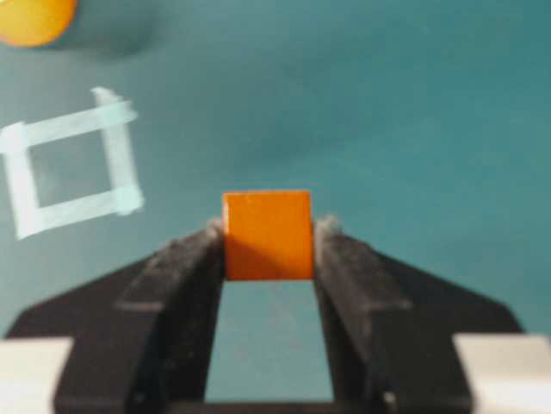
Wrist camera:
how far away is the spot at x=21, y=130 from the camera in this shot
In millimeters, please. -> 298 millimeters or so.
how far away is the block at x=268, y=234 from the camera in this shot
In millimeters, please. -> 152 millimeters or so.
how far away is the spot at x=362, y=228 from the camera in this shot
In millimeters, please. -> 294 millimeters or so.
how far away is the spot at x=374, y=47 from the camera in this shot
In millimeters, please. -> 307 millimeters or so.
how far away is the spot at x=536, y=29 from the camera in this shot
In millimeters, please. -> 309 millimeters or so.
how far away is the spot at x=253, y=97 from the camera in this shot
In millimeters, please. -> 301 millimeters or so.
